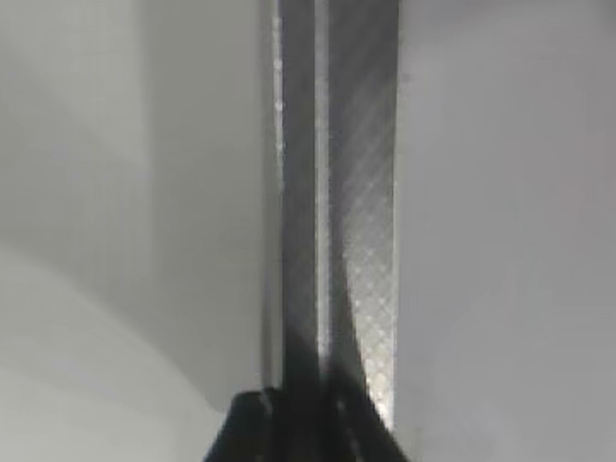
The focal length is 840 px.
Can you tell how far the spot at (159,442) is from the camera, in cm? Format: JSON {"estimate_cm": 15.0}
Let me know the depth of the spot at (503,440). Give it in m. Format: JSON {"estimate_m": 0.164}
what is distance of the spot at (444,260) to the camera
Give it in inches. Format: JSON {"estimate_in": 5.8}
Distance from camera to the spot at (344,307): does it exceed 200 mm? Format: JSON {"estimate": false}
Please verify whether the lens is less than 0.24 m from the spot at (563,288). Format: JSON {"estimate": true}
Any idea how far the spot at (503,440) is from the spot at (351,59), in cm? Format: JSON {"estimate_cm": 8.0}
